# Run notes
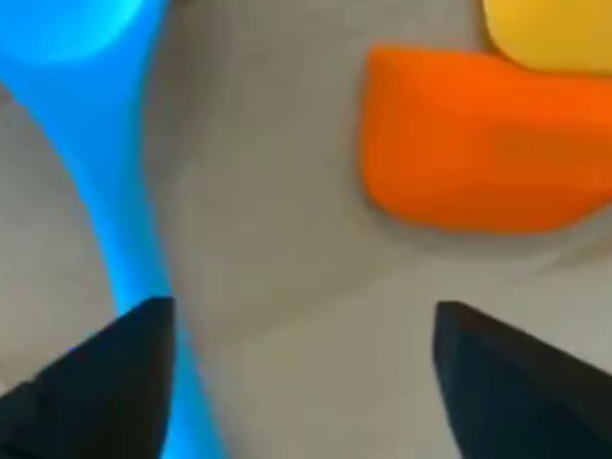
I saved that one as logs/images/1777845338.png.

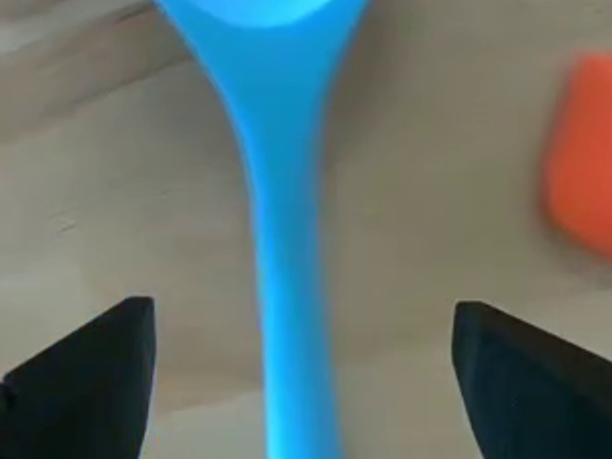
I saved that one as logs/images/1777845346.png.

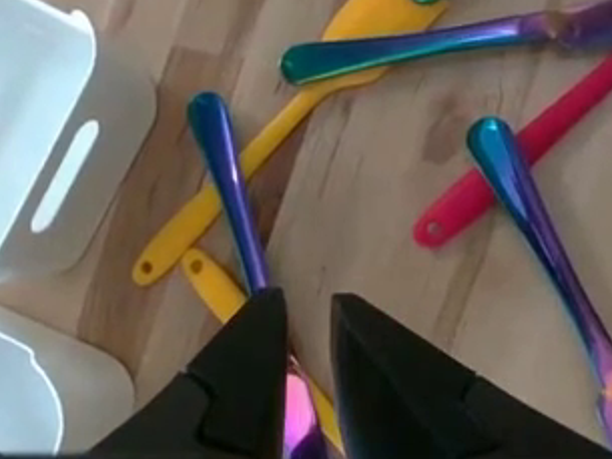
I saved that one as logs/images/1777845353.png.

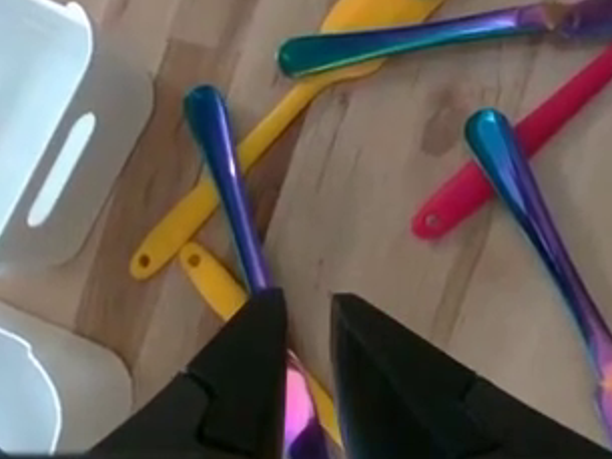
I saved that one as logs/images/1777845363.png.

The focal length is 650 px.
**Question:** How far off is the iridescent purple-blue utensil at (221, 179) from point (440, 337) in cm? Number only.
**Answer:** 12.7

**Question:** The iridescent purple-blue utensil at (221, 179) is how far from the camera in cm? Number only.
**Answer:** 31.9

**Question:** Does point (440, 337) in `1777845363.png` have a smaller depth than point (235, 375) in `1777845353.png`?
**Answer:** no

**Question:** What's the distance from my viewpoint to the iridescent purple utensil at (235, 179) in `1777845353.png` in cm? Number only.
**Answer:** 32.0

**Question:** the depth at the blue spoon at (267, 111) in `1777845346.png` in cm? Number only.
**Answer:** 11.7

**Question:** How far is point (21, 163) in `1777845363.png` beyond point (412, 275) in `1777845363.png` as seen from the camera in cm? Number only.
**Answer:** 4.7

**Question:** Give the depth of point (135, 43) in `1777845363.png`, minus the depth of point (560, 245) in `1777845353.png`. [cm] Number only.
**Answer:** 5.9

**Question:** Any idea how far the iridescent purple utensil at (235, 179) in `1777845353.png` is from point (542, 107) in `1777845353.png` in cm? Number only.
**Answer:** 14.5

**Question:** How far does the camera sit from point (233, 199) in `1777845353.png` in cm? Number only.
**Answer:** 31.9

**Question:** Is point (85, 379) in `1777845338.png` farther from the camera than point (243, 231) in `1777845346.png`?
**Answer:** no

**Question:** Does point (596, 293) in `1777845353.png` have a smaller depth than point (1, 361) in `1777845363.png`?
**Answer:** yes

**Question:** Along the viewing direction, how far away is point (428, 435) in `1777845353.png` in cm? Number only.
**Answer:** 6.4

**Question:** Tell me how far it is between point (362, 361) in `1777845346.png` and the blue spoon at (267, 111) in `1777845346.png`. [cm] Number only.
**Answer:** 6.5

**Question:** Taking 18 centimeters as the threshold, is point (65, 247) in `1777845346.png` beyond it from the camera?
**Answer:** no

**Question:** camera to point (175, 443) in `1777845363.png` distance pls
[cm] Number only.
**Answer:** 5.9

